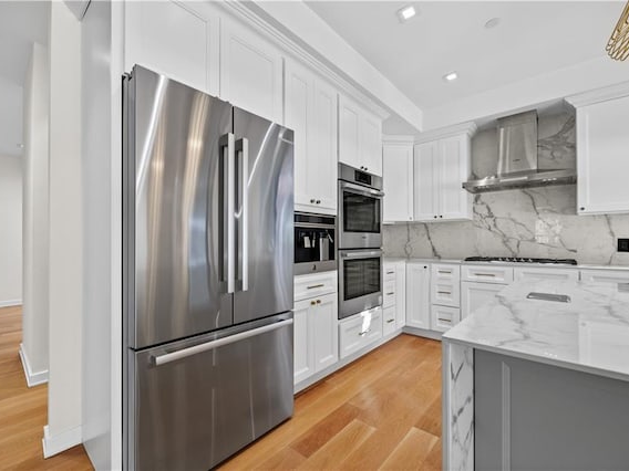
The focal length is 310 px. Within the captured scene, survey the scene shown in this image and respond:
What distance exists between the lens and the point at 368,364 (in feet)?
9.70

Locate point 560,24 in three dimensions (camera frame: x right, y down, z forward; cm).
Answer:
(194, -166, 249)

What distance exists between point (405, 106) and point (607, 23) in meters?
1.68

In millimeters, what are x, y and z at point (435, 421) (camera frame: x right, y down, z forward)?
(768, 1185, 1992)

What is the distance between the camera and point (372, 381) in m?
2.58

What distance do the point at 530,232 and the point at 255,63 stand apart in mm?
3406

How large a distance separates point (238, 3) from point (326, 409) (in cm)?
261

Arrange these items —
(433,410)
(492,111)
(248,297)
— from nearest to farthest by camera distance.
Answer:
(248,297)
(433,410)
(492,111)

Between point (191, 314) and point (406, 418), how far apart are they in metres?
1.56

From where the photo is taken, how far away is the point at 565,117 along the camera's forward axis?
342 cm

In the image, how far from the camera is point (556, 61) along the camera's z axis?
2.97m

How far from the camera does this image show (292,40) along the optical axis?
2166 millimetres

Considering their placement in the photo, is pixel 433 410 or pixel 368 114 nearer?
pixel 433 410

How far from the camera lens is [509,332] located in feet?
3.19

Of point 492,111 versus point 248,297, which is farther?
point 492,111

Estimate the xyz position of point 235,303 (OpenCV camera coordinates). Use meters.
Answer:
(-0.42, 0.36, 1.63)

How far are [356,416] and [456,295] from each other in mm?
2010

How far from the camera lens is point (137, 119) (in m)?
1.29

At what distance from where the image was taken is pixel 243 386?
1664mm

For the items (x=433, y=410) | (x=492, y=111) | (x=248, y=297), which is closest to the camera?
(x=248, y=297)

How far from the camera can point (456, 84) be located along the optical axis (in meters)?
3.37

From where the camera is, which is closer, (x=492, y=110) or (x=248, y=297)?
(x=248, y=297)

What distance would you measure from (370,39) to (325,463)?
3032 mm
